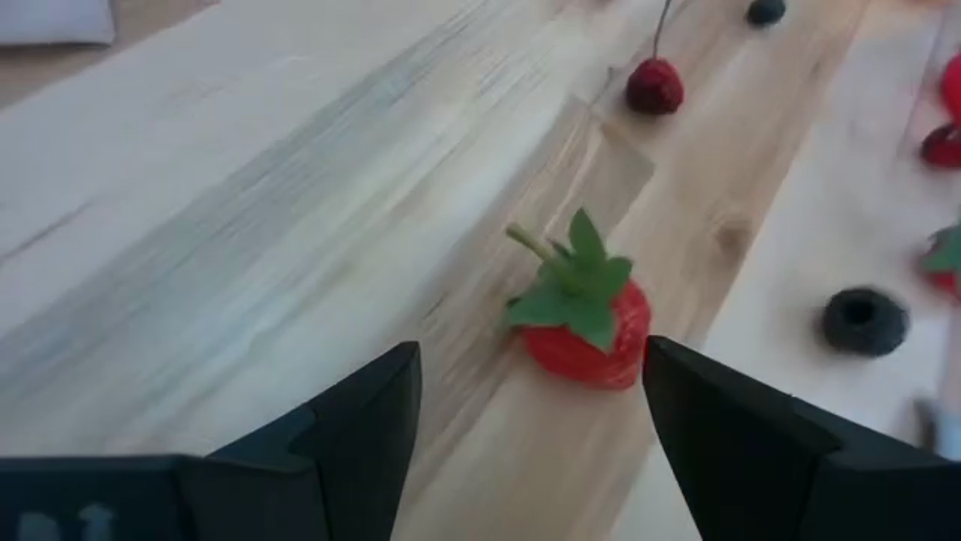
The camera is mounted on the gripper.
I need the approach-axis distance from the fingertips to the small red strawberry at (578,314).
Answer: Roughly 0.4 in ahead of the tips.
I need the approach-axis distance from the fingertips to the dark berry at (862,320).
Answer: Roughly 2.1 in ahead of the tips.
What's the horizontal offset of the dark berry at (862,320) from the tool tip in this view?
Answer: About 4.6 in right, I think.
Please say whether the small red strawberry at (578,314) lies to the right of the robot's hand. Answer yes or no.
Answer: yes
